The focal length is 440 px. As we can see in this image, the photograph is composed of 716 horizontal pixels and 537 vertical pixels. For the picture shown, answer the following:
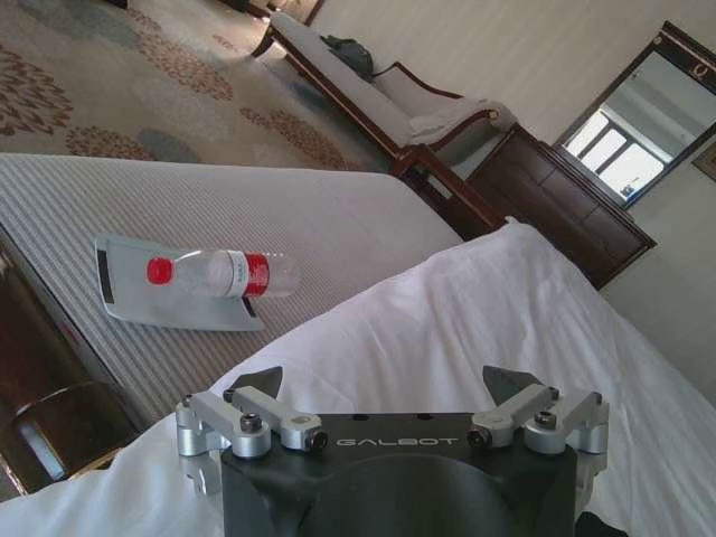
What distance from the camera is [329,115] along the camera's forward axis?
3.515 meters

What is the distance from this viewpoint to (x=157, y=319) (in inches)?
19.46

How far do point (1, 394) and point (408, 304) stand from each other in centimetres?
39.7

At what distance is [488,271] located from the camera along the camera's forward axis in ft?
2.928

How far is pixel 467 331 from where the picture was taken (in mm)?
579

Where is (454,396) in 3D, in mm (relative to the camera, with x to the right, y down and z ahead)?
(92, 119, 431)

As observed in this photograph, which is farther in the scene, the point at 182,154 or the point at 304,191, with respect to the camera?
the point at 182,154

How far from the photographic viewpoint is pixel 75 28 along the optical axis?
6.348 ft

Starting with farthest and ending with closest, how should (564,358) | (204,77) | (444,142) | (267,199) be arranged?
(444,142) > (204,77) > (267,199) > (564,358)

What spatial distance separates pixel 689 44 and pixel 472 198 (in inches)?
90.93

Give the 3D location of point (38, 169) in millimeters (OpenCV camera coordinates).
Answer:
(-418, -137, 568)

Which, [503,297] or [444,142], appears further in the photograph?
[444,142]

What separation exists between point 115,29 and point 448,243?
6.610 ft

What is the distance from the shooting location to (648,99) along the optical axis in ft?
9.625

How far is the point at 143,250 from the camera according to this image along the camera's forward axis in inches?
22.19

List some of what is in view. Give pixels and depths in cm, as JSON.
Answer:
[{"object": "flat grey tray", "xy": [135, 305], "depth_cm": 49.0}, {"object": "bottle", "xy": [218, 272], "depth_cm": 55.6}]

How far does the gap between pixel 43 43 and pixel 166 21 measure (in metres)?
1.259

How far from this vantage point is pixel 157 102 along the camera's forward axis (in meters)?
1.909
